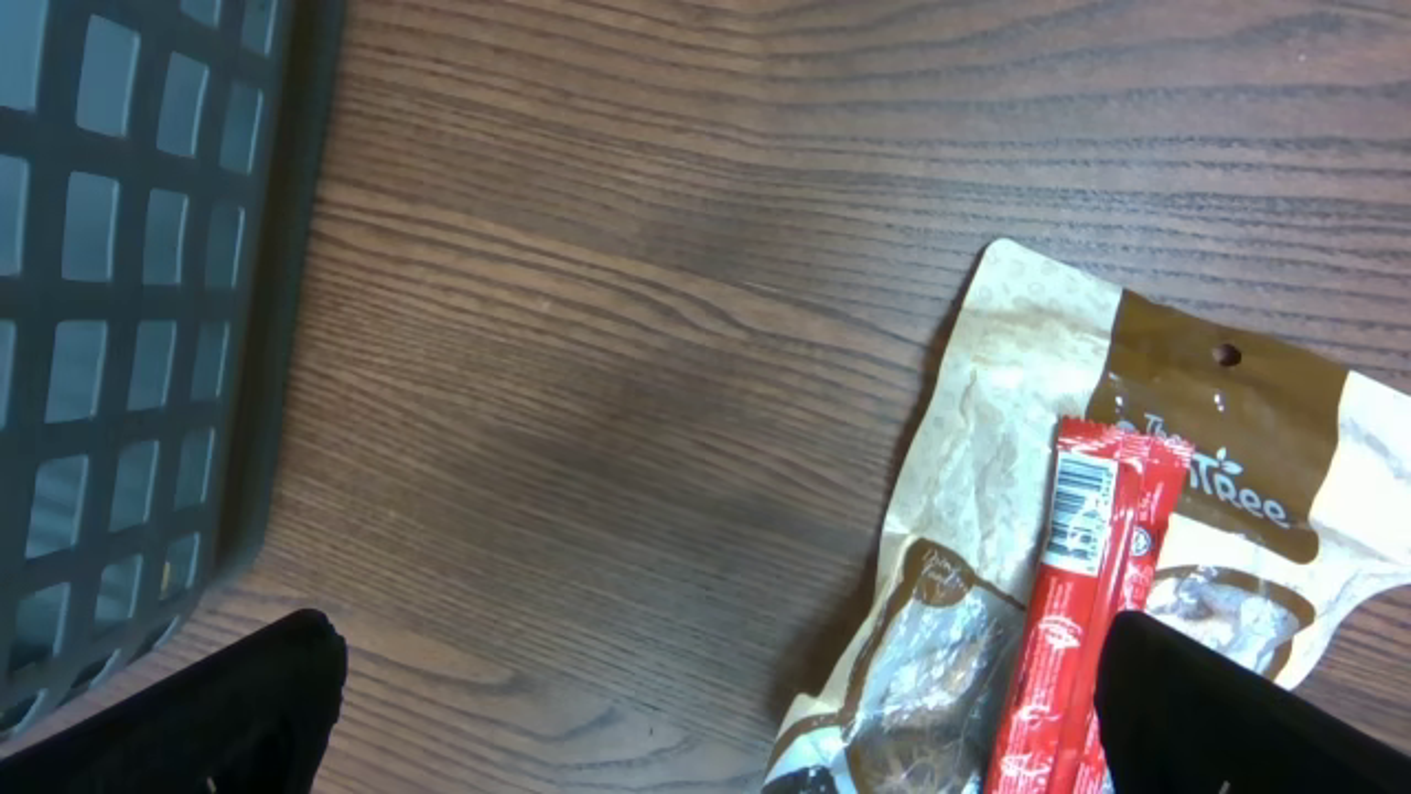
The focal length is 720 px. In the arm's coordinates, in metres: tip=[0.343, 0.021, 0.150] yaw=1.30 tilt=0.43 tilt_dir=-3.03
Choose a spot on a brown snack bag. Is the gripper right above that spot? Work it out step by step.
Brown snack bag: at (1286, 548)
Spot straight below the gripper: (779, 471)
Error right in the image ≈ 0.149 m
Error up in the image ≈ -0.013 m
Image right, in the arm's axes = (cos(yaw), sin(yaw)) = (cos(1.30), sin(1.30)) = (0.267, 0.964)
Image up, in the arm's axes = (-sin(yaw), cos(yaw)) = (-0.964, 0.267)
Move = error right · image right + error up · image up = 0.149 · (0.267, 0.964) + (-0.013) · (-0.964, 0.267) = (0.052, 0.140) m
Target = tip + move = (0.343, 0.021) + (0.052, 0.140) = (0.395, 0.161) m
Distance to move = √(0.052² + 0.140²) = 0.149 m
Lined up (within 0.02 m)? 0.149 ≥ 0.02, so no
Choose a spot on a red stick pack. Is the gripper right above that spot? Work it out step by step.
Red stick pack: at (1118, 466)
Spot straight below the gripper: (779, 471)
Error right in the image ≈ 0.098 m
Error up in the image ≈ 0.011 m
Image right, in the arm's axes = (cos(yaw), sin(yaw)) = (cos(1.30), sin(1.30)) = (0.267, 0.964)
Image up, in the arm's axes = (-sin(yaw), cos(yaw)) = (-0.964, 0.267)
Move = error right · image right + error up · image up = 0.098 · (0.267, 0.964) + 0.011 · (-0.964, 0.267) = (0.016, 0.097) m
Target = tip + move = (0.343, 0.021) + (0.016, 0.097) = (0.359, 0.118) m
Distance to move = √(0.016² + 0.097²) = 0.098 m
Lined up (within 0.02 m)? 0.098 ≥ 0.02, so no
